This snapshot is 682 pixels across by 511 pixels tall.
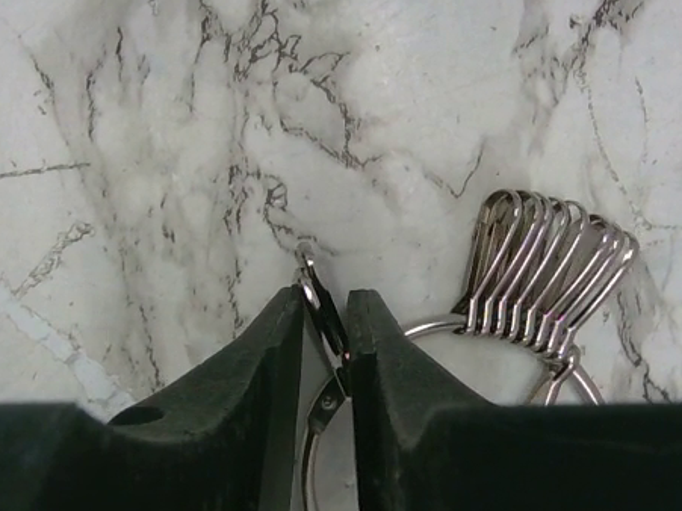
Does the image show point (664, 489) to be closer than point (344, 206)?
Yes

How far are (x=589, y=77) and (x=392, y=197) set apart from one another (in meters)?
0.062

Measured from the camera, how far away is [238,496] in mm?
64

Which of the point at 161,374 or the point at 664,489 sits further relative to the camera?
the point at 161,374

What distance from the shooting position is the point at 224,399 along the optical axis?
81mm

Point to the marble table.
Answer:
(94,88)

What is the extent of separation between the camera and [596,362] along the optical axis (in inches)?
6.24

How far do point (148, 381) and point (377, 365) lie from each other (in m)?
0.083

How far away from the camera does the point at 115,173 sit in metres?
0.152

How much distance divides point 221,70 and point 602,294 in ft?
0.379

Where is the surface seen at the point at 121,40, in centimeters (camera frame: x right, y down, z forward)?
(-5.6, -5.5, 15.1)

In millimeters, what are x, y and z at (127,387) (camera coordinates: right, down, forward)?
(-55, 34, 155)

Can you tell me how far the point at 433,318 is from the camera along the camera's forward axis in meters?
0.156

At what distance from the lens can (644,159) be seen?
157 millimetres

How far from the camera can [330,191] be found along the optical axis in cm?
15.4

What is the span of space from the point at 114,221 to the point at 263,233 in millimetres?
38

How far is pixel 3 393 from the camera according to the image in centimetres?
15.4
